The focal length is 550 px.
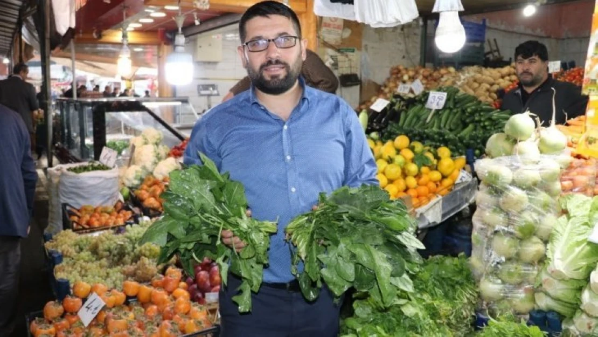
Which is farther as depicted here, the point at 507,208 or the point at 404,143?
the point at 404,143

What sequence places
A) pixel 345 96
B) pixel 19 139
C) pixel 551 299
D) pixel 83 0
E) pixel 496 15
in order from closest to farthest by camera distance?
1. pixel 551 299
2. pixel 19 139
3. pixel 83 0
4. pixel 345 96
5. pixel 496 15

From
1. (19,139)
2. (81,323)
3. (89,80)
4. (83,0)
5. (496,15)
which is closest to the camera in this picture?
(81,323)

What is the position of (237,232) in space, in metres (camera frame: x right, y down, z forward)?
(-0.24, 0.25, 2.14)

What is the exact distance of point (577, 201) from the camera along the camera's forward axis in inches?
107

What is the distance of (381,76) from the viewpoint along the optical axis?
8.21m

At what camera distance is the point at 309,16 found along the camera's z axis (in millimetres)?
6516

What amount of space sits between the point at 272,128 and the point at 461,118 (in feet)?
10.7

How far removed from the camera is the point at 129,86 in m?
20.7

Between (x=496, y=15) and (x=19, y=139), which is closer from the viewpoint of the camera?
(x=19, y=139)

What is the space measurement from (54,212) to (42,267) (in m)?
0.99

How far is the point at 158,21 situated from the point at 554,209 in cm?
1056

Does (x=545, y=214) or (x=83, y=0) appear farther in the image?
(x=83, y=0)

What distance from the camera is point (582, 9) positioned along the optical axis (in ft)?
35.1

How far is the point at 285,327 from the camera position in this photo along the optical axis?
2441 mm

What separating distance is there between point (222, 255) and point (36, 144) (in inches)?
644

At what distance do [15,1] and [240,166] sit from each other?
13.1 metres

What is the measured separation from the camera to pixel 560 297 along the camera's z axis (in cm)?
256

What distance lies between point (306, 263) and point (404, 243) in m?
0.39

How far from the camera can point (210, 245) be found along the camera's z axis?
7.45 feet

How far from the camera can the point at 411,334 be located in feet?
8.34

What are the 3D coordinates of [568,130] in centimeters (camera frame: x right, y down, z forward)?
(182, -26, 370)

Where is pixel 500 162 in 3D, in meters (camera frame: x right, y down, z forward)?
(1.06, -0.03, 2.86)
